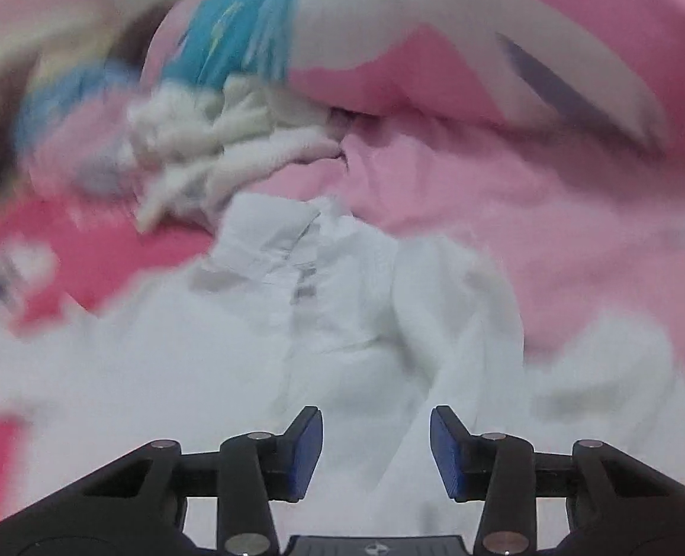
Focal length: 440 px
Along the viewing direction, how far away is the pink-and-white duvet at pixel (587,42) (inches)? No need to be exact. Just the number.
12

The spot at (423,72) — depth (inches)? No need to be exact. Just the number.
17

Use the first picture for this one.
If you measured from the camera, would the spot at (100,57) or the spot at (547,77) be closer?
spot at (547,77)

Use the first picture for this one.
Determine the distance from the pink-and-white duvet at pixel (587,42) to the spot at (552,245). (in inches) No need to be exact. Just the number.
7

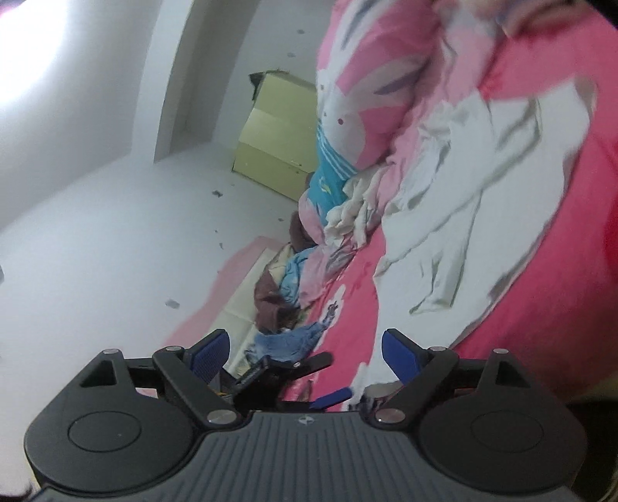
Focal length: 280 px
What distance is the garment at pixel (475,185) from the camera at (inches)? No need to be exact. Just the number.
13

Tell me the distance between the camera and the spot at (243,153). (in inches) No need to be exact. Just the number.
100

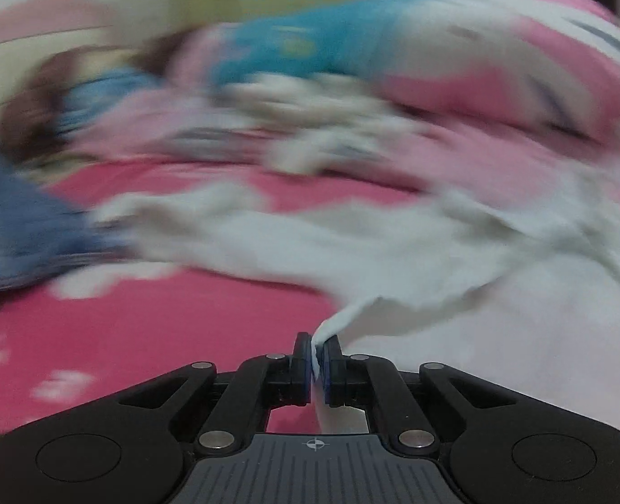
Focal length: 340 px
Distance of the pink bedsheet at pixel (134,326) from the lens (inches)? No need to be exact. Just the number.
11

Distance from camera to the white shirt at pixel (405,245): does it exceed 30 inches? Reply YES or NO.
NO

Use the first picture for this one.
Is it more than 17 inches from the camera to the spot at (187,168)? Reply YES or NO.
YES

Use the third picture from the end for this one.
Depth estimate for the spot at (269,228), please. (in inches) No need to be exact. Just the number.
16

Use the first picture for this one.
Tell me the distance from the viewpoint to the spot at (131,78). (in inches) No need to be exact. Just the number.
40

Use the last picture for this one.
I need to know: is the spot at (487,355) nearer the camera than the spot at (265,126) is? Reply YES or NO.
YES

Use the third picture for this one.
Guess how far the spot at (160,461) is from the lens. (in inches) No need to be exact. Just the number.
2

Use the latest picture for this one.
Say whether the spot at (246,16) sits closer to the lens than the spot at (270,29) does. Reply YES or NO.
NO

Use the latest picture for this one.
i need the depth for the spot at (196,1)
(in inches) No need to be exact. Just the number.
61

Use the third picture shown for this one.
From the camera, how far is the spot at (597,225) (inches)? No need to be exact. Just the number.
14

